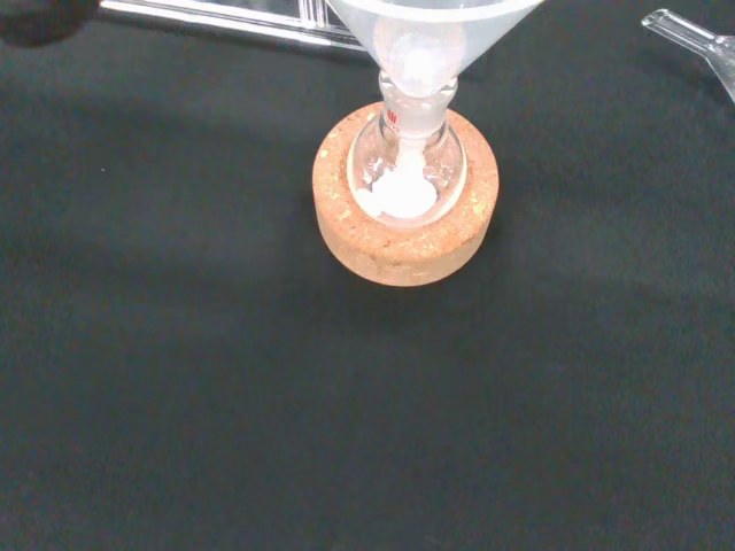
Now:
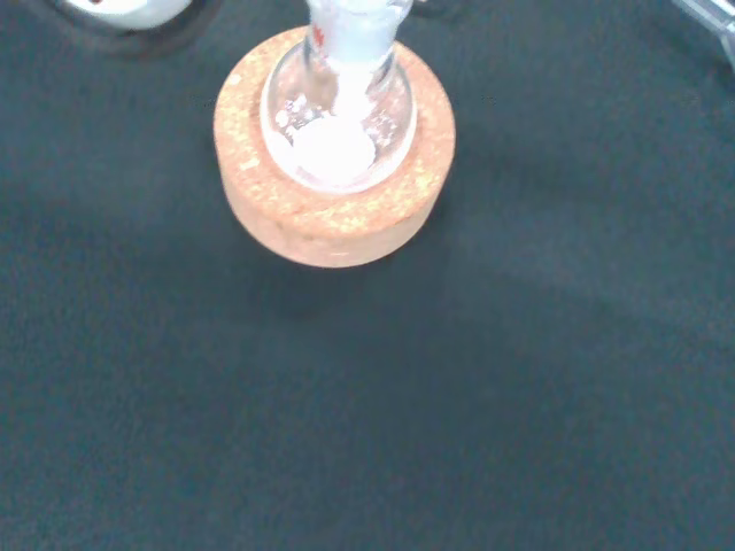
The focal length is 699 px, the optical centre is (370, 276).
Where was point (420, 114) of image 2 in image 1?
[468, 157]
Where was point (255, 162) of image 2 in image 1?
[348, 212]
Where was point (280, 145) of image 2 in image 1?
[365, 197]
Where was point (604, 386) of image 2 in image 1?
[649, 352]
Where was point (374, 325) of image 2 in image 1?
[455, 327]
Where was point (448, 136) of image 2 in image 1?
[492, 171]
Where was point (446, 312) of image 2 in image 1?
[510, 310]
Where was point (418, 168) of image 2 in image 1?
[473, 199]
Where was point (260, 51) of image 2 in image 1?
[338, 129]
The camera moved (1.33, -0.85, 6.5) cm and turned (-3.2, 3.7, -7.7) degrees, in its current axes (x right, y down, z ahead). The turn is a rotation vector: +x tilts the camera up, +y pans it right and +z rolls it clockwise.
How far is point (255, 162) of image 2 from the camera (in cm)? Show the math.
Same point in image 1: (348, 212)
Lens distortion: small
Without the rotation = (348, 212) rotated by (3.2, -3.7, 7.7) degrees = (314, 167)
Parallax in x = 314 - 255 = 59 px
Pixels from centre = 314 - 370 = -56 px
Depth = (focal length * move right - pixels from centre * move ahead) / parallax = (699 * 1.33 - (-56) * 6.5) / 59 = (929.67 - (-364)) / 59 = 1293.67 / 59 = 21.9 cm
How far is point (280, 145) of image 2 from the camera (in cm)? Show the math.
Same point in image 1: (365, 197)
Lens distortion: small
Without the rotation = (365, 197) rotated by (3.2, -3.7, 7.7) degrees = (333, 154)
Parallax in x = 333 - 280 = 53 px
Pixels from centre = 333 - 370 = -37 px
Depth = (focal length * move right - pixels from centre * move ahead) / parallax = (699 * 1.33 - (-37) * 6.5) / 53 = (929.67 - (-240.5)) / 53 = 1170.17 / 53 = 22.1 cm
